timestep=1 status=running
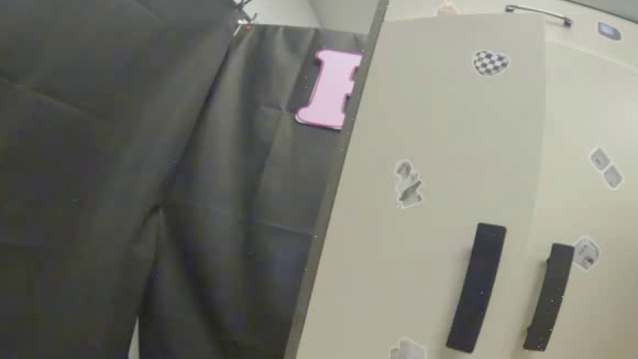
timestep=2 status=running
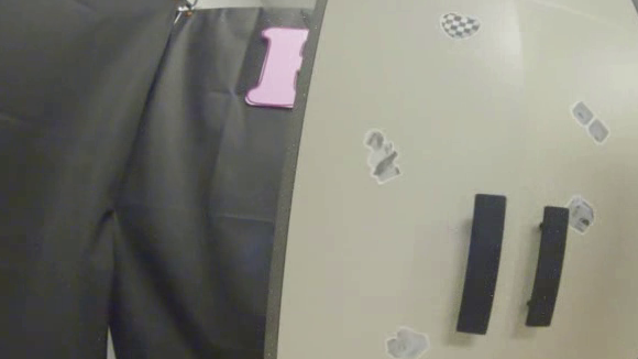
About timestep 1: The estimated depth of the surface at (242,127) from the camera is 116 centimeters.
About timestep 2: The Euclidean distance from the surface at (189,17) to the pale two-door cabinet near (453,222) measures 127 centimeters.
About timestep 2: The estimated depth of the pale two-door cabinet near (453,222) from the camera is 37 centimeters.
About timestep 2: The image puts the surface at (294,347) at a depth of 41 centimeters.
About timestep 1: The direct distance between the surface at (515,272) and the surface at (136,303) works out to 107 centimeters.
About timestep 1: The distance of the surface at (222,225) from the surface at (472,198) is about 83 centimeters.
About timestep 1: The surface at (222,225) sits 106 centimeters from the camera.
